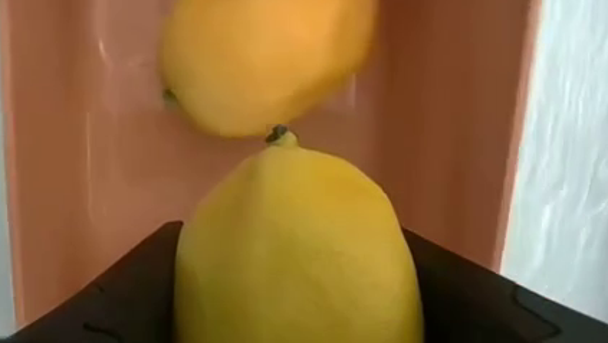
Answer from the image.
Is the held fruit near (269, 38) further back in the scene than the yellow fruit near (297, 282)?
Yes.
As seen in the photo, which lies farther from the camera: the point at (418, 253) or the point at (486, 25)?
point at (486, 25)
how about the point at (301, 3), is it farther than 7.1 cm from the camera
Yes.
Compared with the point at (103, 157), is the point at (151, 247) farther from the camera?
No.
